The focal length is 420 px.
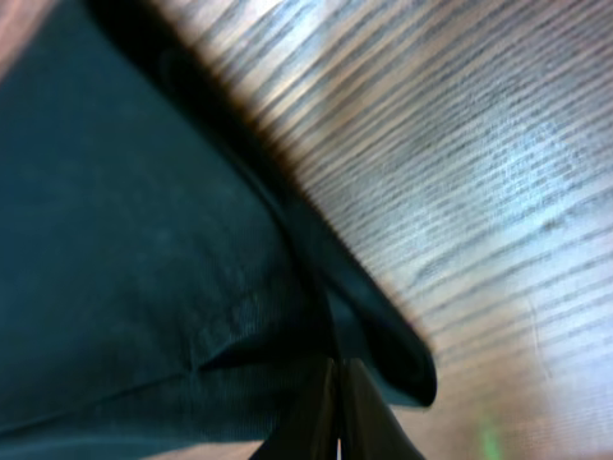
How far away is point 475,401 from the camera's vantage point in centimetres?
19.3

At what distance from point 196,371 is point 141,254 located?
6.9 centimetres

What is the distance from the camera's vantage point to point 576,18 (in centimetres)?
9.2

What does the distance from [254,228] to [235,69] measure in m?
0.055

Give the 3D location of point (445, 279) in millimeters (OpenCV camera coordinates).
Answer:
(51, 18, 149)

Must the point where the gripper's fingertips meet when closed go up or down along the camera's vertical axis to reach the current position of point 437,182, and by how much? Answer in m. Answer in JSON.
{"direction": "up", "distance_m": 0.049}

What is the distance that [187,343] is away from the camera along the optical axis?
0.631 feet

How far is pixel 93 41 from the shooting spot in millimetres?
120

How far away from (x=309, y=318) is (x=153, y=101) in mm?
100

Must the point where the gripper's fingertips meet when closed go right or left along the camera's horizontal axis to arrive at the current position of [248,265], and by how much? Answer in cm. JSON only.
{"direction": "left", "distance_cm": 2.9}

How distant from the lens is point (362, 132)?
121 mm

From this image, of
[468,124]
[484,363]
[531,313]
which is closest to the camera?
[468,124]

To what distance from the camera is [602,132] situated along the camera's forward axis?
0.106 m

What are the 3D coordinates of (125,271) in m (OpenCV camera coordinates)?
(-0.073, 0.017, 0.173)

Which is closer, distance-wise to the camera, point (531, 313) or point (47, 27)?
point (47, 27)

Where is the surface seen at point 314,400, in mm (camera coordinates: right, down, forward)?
(2, 29, 71)

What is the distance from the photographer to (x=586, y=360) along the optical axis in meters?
0.162

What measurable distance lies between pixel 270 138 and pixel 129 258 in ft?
0.266

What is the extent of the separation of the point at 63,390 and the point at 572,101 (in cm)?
26.0

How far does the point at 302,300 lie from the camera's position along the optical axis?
6.59 inches

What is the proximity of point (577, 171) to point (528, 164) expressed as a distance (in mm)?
15

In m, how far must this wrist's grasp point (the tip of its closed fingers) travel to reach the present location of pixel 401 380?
0.104

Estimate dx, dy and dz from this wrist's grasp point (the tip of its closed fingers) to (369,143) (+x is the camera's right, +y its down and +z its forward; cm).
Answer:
(1.2, -6.0, 2.8)

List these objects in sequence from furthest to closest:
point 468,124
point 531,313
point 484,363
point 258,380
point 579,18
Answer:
point 258,380 → point 484,363 → point 531,313 → point 468,124 → point 579,18

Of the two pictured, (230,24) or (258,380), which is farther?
(258,380)

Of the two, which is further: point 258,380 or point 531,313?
point 258,380

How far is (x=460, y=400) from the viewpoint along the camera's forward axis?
194 mm
